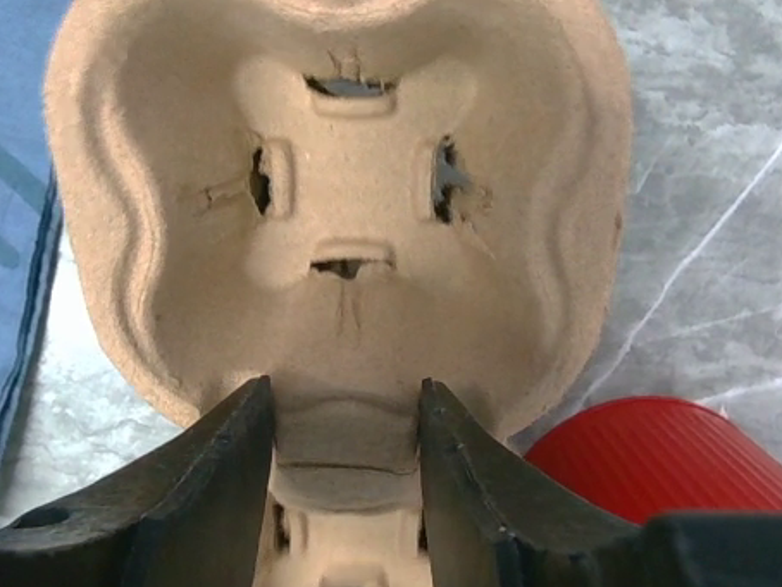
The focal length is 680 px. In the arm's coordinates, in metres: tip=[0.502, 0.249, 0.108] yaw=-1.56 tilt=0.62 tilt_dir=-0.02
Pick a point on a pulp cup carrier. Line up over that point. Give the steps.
Pulp cup carrier: pixel (338, 162)
Spot straight below the gripper: (343, 397)
Gap right in the image ≈ -0.001 m
Gap up in the image ≈ 0.049 m
Image right, in the arm's axes = (cos(yaw), sin(yaw)) = (cos(-1.56), sin(-1.56)) = (0.011, -1.000)
Image up, in the arm's axes = (-sin(yaw), cos(yaw)) = (1.000, 0.011)
Move = gap right × image right + gap up × image up = -0.001 × (0.011, -1.000) + 0.049 × (1.000, 0.011) = (0.049, 0.002) m
Target = tip + move = (0.502, 0.249) + (0.049, 0.002) = (0.551, 0.251) m
Distance to move = √(0.049² + 0.002²) = 0.049 m
Lined up before moving (within 0.02 m)? 0.049 ≥ 0.02, so no
